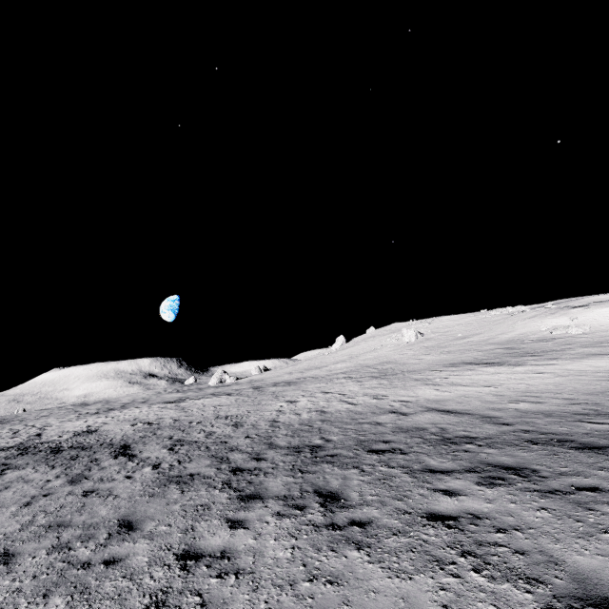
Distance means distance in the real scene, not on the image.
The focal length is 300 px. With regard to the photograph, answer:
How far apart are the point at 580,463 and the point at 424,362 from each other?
25386 mm

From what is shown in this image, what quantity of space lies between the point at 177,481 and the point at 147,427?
13.2 metres

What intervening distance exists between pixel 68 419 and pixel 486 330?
51816 mm

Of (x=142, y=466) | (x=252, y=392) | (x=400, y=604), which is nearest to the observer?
(x=400, y=604)

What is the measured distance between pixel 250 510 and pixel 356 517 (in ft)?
7.22

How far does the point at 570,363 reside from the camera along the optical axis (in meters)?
19.4

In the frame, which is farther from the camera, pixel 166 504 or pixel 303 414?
pixel 303 414

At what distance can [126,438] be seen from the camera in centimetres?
1691

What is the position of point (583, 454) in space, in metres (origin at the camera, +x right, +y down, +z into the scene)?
(6.45, 3.46, 7.03)

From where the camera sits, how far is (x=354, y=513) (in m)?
5.58

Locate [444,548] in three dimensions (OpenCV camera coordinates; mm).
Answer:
(1973, 3432, 4281)

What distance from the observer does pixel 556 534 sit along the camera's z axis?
4301 mm

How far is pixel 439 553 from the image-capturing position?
420 cm

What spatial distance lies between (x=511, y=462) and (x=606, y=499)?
2.05 metres

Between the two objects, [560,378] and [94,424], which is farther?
[94,424]

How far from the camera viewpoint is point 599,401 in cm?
1155

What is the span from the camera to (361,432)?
455 inches

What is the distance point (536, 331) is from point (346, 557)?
37.0 m

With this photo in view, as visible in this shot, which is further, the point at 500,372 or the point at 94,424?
the point at 94,424

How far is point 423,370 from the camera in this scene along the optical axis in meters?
26.2

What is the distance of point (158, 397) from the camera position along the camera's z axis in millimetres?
54438

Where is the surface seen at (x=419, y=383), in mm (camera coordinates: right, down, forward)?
(8055, 5515, 21391)

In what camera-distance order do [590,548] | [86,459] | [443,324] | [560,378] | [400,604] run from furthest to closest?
[443,324]
[560,378]
[86,459]
[590,548]
[400,604]
